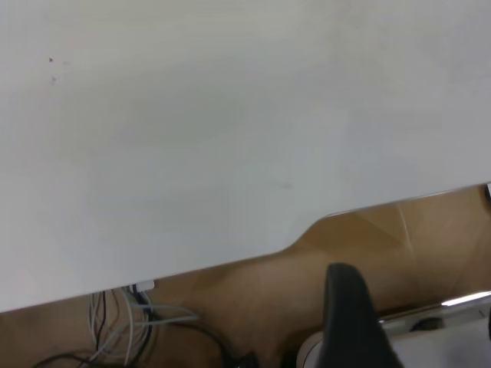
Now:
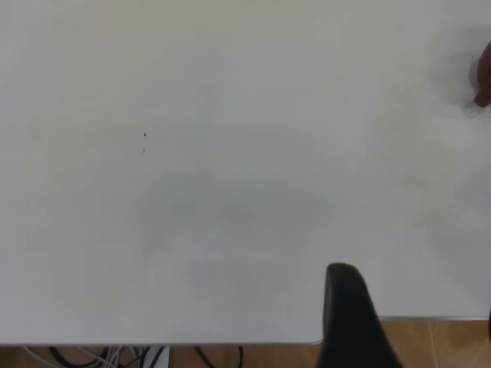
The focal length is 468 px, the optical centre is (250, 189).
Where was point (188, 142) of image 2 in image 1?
[102, 64]
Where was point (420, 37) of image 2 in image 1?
out of view
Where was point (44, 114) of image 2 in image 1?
out of view
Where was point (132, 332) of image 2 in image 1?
[93, 281]
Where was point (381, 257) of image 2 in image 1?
[333, 154]
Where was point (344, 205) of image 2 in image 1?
[287, 105]
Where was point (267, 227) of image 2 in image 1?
[210, 146]
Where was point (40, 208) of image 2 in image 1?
out of view
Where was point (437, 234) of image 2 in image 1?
[387, 118]
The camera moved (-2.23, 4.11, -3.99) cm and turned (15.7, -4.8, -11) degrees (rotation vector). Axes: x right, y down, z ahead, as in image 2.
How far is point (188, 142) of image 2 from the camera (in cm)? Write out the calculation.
In image 1: (102, 64)
Lens distortion: small
Without the rotation = (102, 64) rotated by (-15.7, 4.8, 11) degrees = (162, 175)
Parallax in y = 175 − 142 = 33 px
Pixels from centre = 175 − 189 = -14 px
Depth = (focal length × move down − pixels from centre × move ahead) ÷ parallax = (468 × 4.11 − (-14) × (-3.99)) ÷ 33 = (1923.48 − 55.86) ÷ 33 = 1867.62 ÷ 33 = 56.6 cm
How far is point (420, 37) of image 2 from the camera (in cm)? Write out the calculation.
In image 1: out of view, so can't triangulate
Estimated depth ≈ 61.5 cm
